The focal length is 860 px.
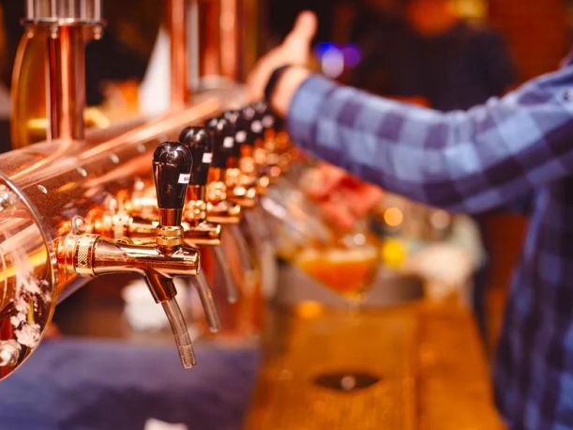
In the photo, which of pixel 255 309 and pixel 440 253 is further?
pixel 440 253

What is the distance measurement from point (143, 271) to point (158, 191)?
85mm

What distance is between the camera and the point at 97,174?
1032mm

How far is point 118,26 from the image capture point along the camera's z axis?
12.9 ft

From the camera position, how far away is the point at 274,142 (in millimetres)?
1686

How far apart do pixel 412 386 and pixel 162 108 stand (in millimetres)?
952

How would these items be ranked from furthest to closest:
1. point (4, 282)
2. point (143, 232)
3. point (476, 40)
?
point (476, 40)
point (143, 232)
point (4, 282)

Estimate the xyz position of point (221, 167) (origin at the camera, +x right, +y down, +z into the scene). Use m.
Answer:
(-0.09, -0.07, 1.18)

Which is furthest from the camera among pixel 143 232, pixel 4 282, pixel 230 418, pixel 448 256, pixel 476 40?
pixel 476 40

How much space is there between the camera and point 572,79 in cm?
141

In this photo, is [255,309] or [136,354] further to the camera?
[255,309]

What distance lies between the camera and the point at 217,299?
2.47 m

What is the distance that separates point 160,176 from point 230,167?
40cm

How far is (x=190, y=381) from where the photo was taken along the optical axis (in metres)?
1.89

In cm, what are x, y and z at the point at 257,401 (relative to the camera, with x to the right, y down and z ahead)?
(-6, 41, 191)

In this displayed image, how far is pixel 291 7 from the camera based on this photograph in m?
6.83

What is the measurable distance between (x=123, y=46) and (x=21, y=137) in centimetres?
227

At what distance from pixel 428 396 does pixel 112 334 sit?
38.7 inches

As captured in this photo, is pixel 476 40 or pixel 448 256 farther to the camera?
pixel 476 40

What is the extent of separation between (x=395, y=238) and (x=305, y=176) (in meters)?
1.68

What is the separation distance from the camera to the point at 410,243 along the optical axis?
3.63m

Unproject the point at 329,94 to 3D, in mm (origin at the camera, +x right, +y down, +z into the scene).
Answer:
(79, -222, 1586)

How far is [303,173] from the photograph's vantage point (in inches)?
82.3
